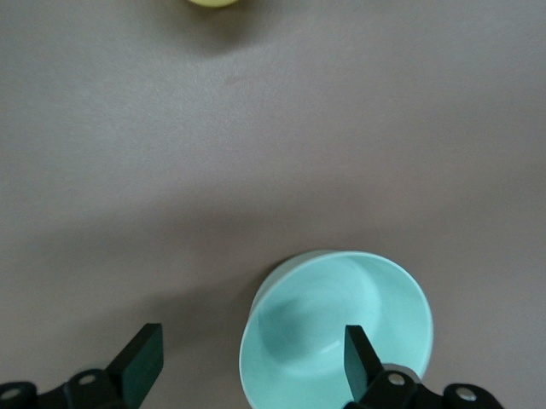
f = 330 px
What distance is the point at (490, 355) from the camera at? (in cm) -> The camera is 27.5 centimeters from the point at (490, 355).
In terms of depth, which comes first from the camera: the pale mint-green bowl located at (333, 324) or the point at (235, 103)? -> Looks like the point at (235, 103).
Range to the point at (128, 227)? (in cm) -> Depth: 19.9 centimeters.
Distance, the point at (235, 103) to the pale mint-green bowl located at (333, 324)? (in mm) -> About 167 millimeters.
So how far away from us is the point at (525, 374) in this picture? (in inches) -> I'd say 11.3 inches.
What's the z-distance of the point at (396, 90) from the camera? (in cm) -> It's roughly 22.0 centimeters from the lens.
